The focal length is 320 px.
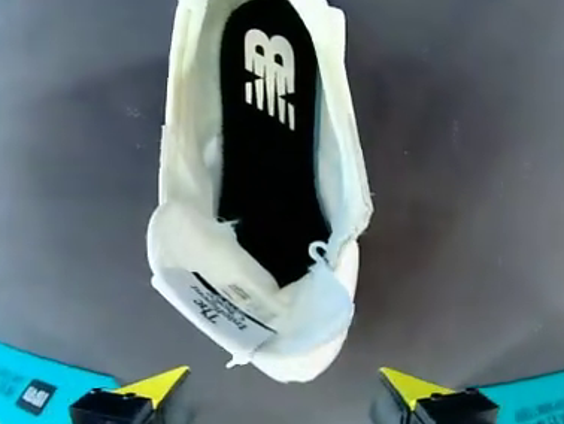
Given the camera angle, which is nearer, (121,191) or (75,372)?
(121,191)

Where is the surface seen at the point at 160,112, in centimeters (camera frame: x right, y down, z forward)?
(-9.0, -7.6, 21.6)

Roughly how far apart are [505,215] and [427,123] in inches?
4.15

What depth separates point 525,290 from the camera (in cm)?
23.7

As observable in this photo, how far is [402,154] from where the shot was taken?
21.2cm

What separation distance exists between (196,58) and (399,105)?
13.7 centimetres

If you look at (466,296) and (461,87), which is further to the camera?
(466,296)

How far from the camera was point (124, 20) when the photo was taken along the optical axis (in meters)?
0.19

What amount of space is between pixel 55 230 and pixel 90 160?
9.1cm

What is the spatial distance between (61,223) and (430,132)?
32.9 centimetres

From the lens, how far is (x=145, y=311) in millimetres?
277

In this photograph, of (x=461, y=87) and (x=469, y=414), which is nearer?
(x=469, y=414)

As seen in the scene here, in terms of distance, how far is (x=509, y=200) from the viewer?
213mm

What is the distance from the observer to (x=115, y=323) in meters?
0.29

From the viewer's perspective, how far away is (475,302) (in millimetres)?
245

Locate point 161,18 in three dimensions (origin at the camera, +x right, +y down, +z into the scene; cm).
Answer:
(-8.8, -14.7, 19.2)

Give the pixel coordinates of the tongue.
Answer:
(226,309)

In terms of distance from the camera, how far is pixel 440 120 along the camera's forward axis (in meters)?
0.20
